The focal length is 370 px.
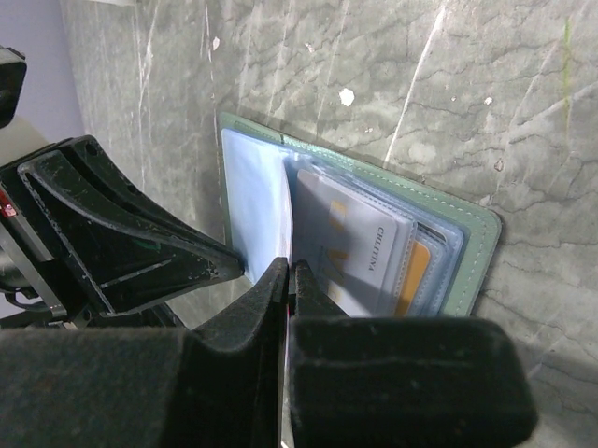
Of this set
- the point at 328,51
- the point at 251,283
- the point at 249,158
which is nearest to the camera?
the point at 328,51

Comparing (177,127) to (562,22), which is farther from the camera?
(177,127)

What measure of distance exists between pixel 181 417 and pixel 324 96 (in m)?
0.14

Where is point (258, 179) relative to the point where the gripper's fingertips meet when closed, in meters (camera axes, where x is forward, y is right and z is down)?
(0.036, -0.021, -0.038)

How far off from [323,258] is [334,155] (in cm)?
4.3

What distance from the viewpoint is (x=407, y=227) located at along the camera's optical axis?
0.12m

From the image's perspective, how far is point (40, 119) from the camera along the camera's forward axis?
0.59 m

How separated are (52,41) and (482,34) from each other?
27.43 inches

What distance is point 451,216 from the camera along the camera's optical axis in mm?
116

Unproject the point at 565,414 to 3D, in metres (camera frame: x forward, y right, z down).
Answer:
(0.102, 0.073, 0.055)

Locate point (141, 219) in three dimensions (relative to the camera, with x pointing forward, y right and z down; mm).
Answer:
(210, -94, -1)

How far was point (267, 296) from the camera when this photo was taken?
10.2cm

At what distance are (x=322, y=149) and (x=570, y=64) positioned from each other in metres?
0.09

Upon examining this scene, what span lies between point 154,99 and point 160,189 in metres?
0.08

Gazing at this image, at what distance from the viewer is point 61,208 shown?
192 mm

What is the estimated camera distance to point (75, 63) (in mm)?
559

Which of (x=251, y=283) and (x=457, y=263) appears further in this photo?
(x=251, y=283)

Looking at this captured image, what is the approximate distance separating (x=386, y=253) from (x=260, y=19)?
128mm

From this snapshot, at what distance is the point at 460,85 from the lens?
10.7 cm

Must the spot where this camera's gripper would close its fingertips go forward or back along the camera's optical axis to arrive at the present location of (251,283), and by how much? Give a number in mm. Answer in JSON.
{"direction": "forward", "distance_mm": 90}

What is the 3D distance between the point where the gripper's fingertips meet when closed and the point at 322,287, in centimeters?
1.9

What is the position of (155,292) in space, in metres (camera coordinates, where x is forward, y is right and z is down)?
(0.225, -0.092, 0.044)

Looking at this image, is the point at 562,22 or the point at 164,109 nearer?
the point at 562,22

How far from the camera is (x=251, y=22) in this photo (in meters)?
0.18

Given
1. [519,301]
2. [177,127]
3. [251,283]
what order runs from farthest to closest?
[177,127]
[251,283]
[519,301]

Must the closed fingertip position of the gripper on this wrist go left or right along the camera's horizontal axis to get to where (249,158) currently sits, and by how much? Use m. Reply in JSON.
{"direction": "left", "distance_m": 0.026}

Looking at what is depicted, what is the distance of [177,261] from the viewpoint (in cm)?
21.8
